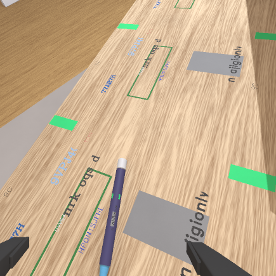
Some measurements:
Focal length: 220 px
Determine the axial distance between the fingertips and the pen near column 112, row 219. 2.6 in.
